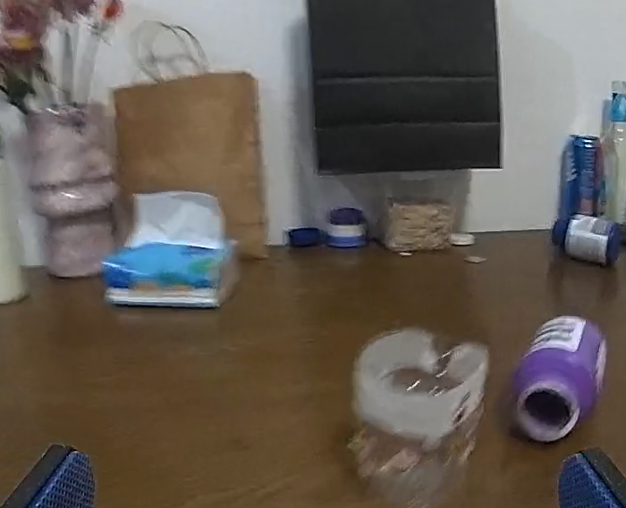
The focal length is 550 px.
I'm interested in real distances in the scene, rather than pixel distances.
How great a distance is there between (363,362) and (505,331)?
11.20 inches

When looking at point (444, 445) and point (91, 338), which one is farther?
point (91, 338)

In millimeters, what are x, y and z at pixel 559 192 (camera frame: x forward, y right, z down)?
(890, 427, -112)

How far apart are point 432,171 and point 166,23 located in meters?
0.449

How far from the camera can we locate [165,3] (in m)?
0.746

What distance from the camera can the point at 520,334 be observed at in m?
0.515

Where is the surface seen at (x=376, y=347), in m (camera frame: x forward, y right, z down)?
(0.308, 0.036, 0.053)

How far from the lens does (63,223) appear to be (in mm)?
715

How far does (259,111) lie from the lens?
31.82 inches

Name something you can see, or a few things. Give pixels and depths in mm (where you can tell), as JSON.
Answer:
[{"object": "purple cup", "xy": [558, 378], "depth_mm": 326}, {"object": "clear glass cup", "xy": [418, 420]}]

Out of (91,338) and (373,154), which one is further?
(373,154)

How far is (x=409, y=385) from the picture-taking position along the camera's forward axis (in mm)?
276

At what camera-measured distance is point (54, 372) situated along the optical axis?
469mm

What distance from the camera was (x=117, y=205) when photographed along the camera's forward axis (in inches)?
30.51

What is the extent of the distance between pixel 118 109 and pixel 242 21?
0.223 metres

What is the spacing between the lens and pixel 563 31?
0.809 meters

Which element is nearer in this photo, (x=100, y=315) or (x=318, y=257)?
(x=100, y=315)

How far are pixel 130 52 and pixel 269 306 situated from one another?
17.92 inches
